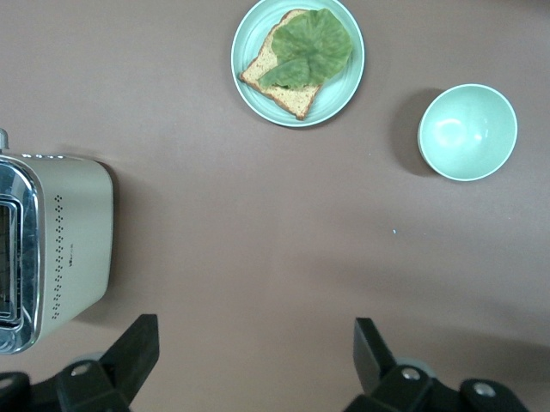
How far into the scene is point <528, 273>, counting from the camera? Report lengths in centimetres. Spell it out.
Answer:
fifty-three centimetres
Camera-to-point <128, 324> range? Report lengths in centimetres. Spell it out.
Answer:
fifty-nine centimetres
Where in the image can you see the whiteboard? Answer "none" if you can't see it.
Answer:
none
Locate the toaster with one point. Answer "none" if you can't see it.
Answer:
<69, 249>
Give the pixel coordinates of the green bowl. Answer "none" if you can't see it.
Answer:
<467, 131>
